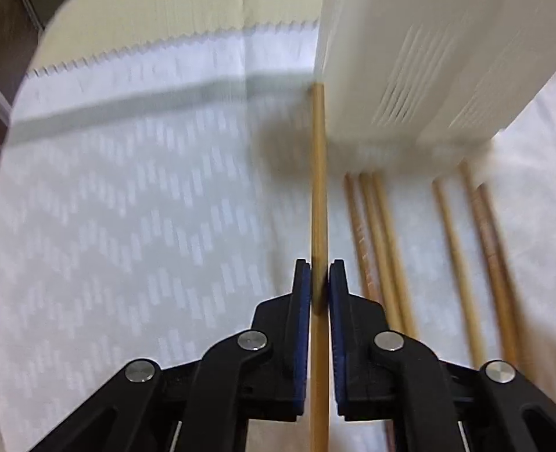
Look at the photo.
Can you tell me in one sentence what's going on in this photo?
A black gripper has a thin wooden stick between its fingers, above a pale patterned cloth with more sticks lying on it and a white object at the top.
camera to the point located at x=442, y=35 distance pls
131 millimeters.
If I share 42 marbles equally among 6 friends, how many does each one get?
Each friend gets 7 marbles.
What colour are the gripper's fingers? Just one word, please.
Black
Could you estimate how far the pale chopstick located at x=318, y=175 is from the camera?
151 millimeters.
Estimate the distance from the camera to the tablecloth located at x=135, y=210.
201 millimeters.
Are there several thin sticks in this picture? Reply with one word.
Yes
